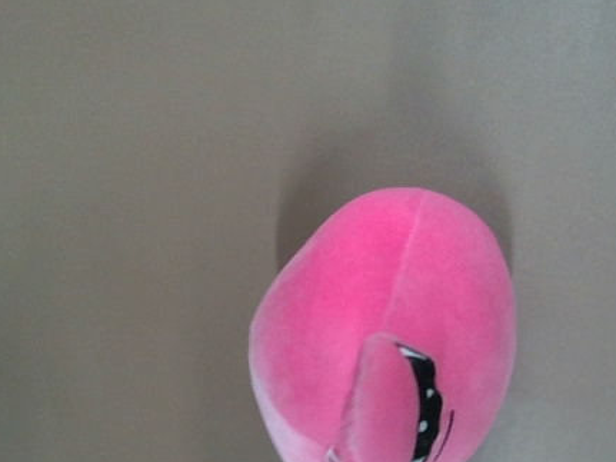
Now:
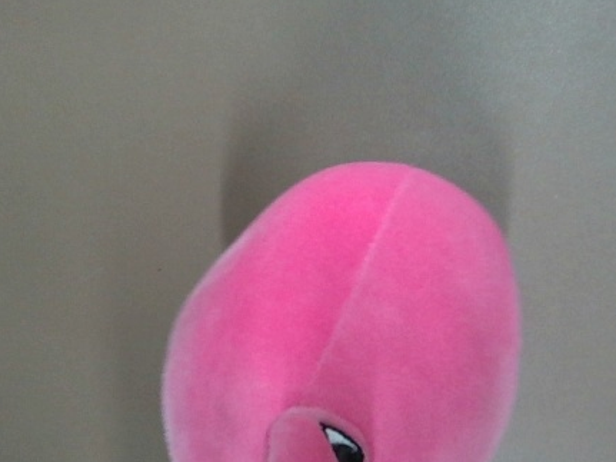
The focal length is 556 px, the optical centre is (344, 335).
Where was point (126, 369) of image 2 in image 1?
[226, 375]
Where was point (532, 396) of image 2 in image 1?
[576, 391]
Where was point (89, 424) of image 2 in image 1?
[193, 422]
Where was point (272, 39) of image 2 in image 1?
[352, 103]
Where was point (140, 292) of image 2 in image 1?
[240, 310]
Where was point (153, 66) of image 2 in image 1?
[254, 127]
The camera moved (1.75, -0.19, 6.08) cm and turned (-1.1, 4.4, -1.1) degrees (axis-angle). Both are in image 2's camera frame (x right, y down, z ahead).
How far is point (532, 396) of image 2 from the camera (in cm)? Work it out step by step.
In image 1: (576, 391)
Lens distortion: small
Corrected for the turn = (576, 391) rotated by (1.1, -4.4, 1.1) degrees = (526, 383)
Shift in y = 383 - 396 = -13 px
Pixels from centre = 383 - 335 = 48 px
Depth = (focal length × move down - pixels from centre × move ahead) / shift = (556 × (-0.19) - 48 × 6.08) / (-13) = (-105.64 - 291.84) / (-13) = -397.48 / (-13) = 30.6 cm
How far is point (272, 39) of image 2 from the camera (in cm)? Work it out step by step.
In image 1: (352, 103)
Lens distortion: small
Corrected for the turn = (352, 103) rotated by (1.1, -4.4, 1.1) degrees = (314, 90)
Shift in y = 90 - 39 = 51 px
Pixels from centre = 90 - 335 = -245 px
Depth = (focal length × move down - pixels from centre × move ahead) / shift = (556 × (-0.19) - (-245) × 6.08) / 51 = (-105.64 - (-1489.6)) / 51 = 1383.96 / 51 = 27.1 cm
